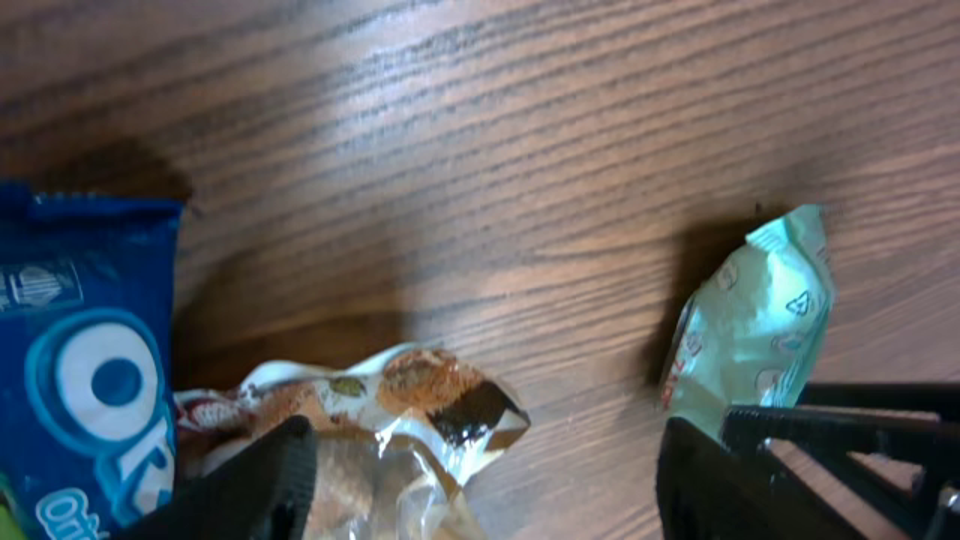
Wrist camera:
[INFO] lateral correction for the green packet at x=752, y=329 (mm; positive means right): 109
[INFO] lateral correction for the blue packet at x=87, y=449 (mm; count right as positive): -91
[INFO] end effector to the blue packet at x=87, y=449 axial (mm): 11
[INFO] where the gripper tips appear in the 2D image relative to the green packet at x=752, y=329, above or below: below
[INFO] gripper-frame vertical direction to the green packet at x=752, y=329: down
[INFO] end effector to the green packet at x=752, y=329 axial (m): 0.09
